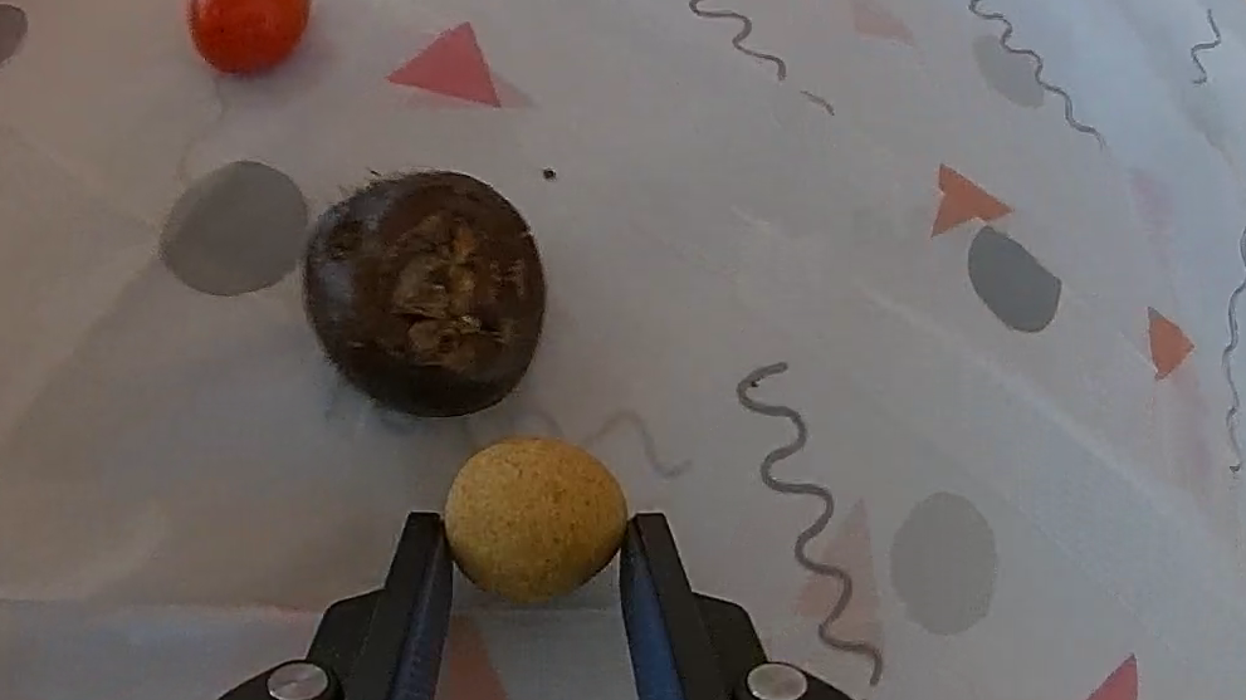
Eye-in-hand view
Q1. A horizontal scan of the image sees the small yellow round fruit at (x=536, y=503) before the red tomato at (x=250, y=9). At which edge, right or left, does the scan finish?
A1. Left

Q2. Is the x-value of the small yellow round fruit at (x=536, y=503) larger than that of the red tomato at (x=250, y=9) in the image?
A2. Yes

